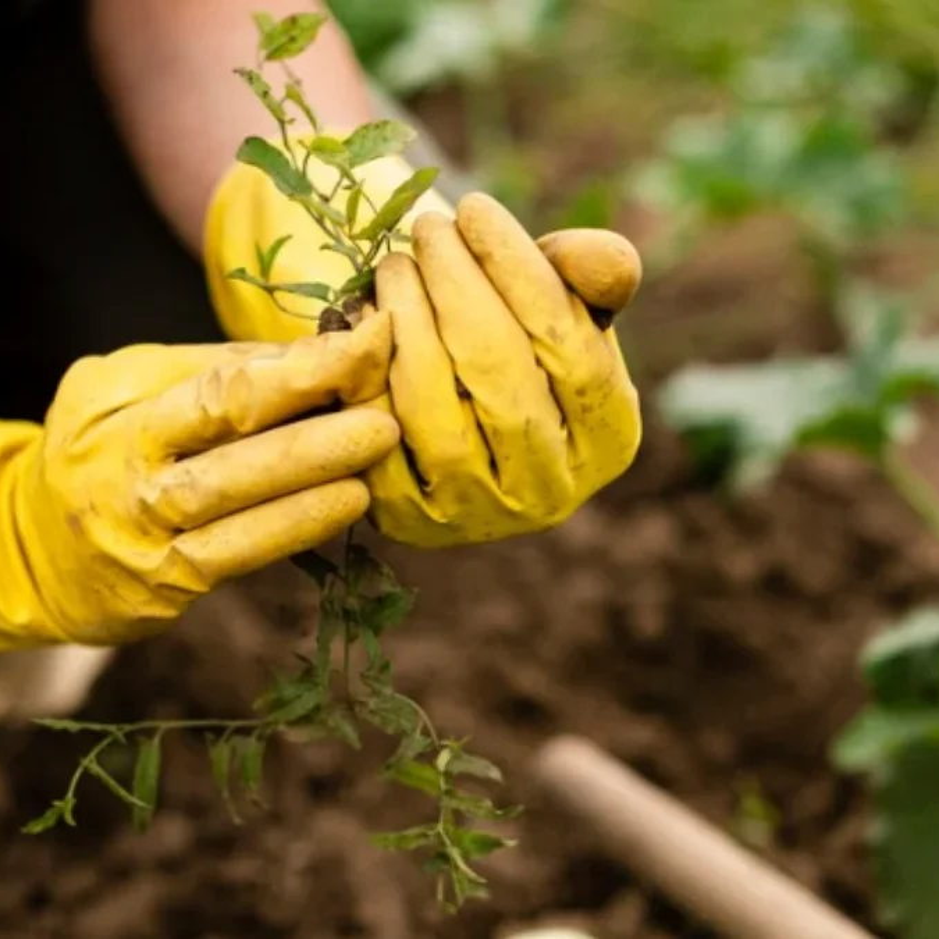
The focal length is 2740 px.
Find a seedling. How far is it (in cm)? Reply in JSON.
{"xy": [345, 582], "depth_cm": 102.9}
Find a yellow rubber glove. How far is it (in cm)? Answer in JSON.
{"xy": [128, 491], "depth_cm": 100.2}
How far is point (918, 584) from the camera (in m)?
1.54
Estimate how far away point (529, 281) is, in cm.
98.3
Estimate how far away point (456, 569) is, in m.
1.56
